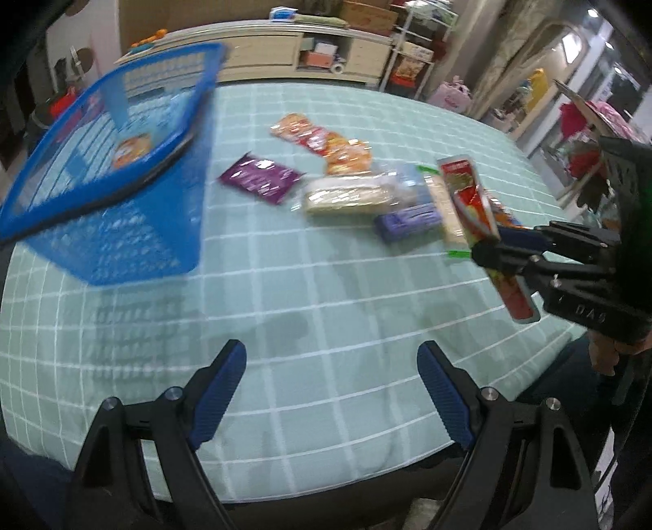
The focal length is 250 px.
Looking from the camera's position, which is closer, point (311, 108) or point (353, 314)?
point (353, 314)

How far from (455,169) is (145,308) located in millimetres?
258

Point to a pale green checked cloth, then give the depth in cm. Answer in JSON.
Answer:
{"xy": [286, 285], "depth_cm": 19.0}

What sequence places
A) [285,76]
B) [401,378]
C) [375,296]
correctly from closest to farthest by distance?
[401,378] < [375,296] < [285,76]

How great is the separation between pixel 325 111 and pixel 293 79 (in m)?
1.318

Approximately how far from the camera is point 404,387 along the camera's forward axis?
0.565 ft

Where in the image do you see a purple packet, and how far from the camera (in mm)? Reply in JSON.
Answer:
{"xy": [261, 179], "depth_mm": 229}

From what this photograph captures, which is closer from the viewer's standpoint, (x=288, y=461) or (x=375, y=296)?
(x=288, y=461)

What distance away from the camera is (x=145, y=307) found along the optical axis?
0.156 m

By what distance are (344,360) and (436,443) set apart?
108mm

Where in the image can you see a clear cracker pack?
[345,197]

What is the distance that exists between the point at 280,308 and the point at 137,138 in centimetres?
25.6

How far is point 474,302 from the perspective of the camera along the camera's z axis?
220mm

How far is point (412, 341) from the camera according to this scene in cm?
19.0

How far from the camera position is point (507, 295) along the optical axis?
0.445 ft

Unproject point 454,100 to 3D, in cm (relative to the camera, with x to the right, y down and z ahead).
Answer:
(85.6, -119.0, 127.2)

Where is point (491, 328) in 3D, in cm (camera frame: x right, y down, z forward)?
(16.3, 5.6, 21.1)

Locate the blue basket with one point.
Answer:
(109, 191)

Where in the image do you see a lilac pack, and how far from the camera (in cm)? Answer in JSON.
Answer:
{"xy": [407, 221], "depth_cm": 22.5}

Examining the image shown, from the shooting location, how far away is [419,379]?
0.177m

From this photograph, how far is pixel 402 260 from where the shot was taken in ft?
0.728

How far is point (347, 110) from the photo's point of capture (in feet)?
1.076

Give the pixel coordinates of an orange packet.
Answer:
(131, 149)
